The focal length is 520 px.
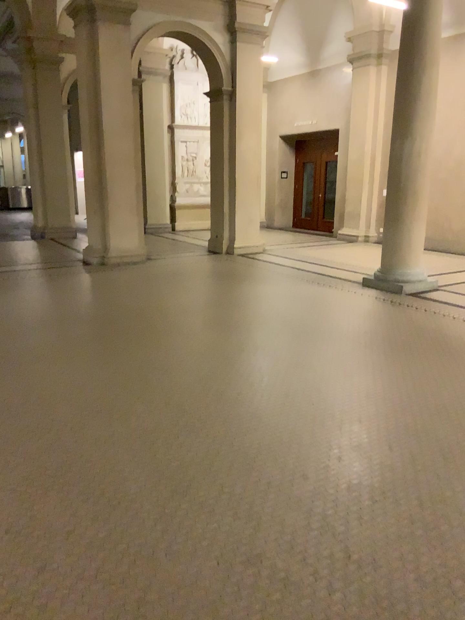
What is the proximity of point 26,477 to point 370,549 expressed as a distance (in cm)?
170

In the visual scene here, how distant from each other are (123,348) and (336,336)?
1.98 meters

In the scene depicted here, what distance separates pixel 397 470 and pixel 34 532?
5.88 feet

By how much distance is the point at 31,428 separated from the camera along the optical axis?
10.3ft

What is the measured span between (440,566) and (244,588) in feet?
2.59

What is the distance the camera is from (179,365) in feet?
13.6

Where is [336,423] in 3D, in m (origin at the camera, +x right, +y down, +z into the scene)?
(0.66, 0.75, 3.21)

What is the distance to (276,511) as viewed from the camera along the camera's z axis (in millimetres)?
2379

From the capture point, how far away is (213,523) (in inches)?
90.3

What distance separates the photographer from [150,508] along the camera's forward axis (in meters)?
2.39

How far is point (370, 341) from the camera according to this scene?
4773 millimetres

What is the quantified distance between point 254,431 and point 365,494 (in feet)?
2.68

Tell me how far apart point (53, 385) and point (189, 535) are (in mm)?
1961

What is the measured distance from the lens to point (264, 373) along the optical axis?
4.02 meters

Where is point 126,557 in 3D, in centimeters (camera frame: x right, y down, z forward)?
(-43, 103, 209)

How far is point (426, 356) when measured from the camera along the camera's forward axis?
174 inches

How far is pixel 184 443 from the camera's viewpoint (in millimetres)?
2977

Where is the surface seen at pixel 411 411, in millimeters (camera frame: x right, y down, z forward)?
(1181, 712, 3379)
